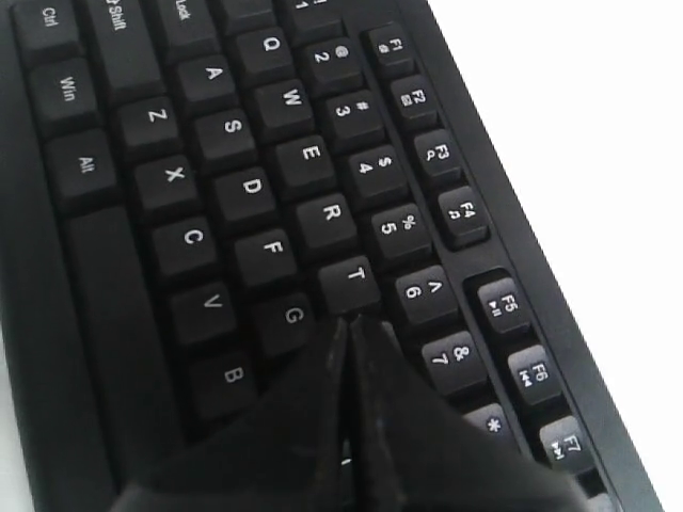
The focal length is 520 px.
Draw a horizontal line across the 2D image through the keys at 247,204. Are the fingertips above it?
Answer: No.
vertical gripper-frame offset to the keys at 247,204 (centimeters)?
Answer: 3.1 cm up.
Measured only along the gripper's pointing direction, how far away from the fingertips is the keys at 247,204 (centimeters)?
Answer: Around 3.8 cm.
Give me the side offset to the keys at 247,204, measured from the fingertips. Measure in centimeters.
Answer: 2.7 cm to the left.
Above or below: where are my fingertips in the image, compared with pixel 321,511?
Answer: Above.
